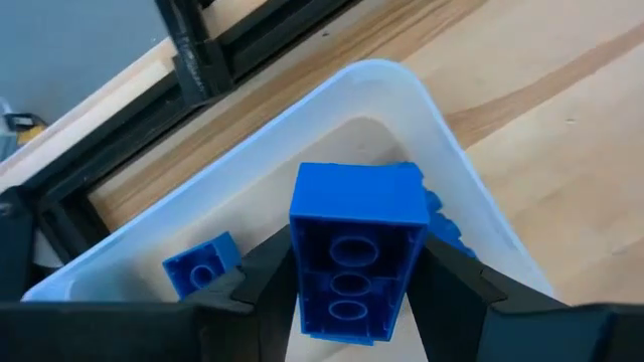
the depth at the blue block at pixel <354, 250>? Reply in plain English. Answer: I'd say 8.4cm.
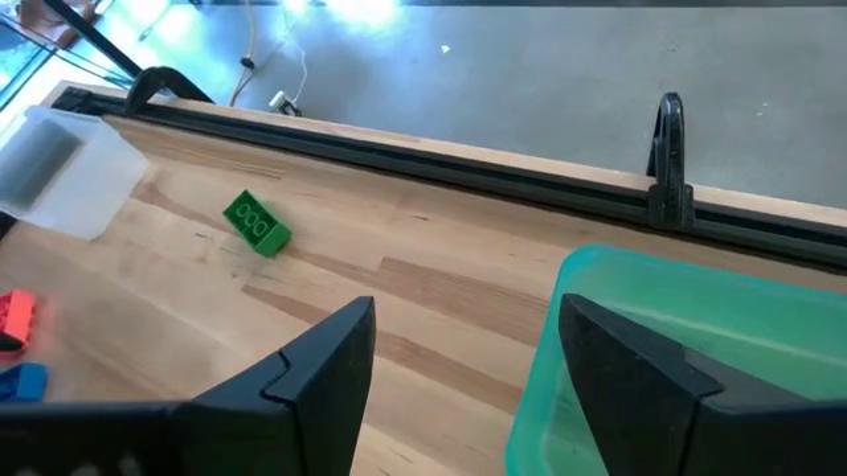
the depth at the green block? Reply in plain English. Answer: I'd say 37.9cm.
